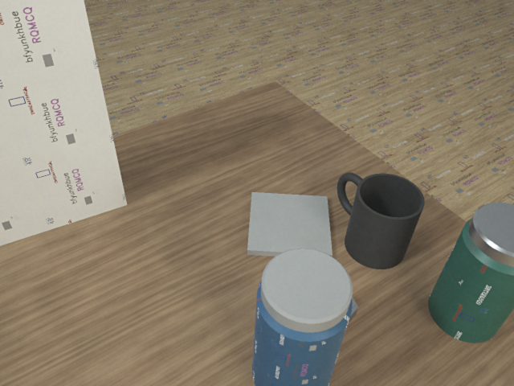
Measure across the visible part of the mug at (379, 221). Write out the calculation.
Real size ~ 10.3 cm
Edge pixels: (378, 269), (381, 174)
Apparent size = sqrt((381 - 378)**2 + (269 - 174)**2) = 95 px
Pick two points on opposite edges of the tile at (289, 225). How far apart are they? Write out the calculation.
Real size ~ 9.4 cm
Edge pixels: (249, 223), (330, 228)
Apparent size = sqrt((330 - 249)**2 + (228 - 223)**2) = 81 px
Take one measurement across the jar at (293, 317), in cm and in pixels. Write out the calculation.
Real size ~ 6.6 cm
Edge pixels: (255, 315), (348, 321)
Apparent size = sqrt((348 - 255)**2 + (321 - 315)**2) = 93 px
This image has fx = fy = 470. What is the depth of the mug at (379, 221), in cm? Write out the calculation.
Distance = focal length * real size / apparent size = 470 * 10.3 / 95 = 51.0 cm
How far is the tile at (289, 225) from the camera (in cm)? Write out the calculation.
Distance = focal length * real size / apparent size = 470 * 9.4 / 81 = 54.5 cm
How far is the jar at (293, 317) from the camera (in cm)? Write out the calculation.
Distance = focal length * real size / apparent size = 470 * 6.6 / 93 = 33.4 cm
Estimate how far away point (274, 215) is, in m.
0.563
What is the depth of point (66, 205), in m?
0.533
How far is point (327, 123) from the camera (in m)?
0.720
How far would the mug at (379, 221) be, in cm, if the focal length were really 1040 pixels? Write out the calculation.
Distance = focal length * real size / apparent size = 1040 * 10.3 / 95 = 112.8 cm
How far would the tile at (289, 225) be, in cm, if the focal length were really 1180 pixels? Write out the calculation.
Distance = focal length * real size / apparent size = 1180 * 9.4 / 81 = 136.9 cm
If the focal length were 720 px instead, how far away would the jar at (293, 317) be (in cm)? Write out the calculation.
Distance = focal length * real size / apparent size = 720 * 6.6 / 93 = 51.1 cm
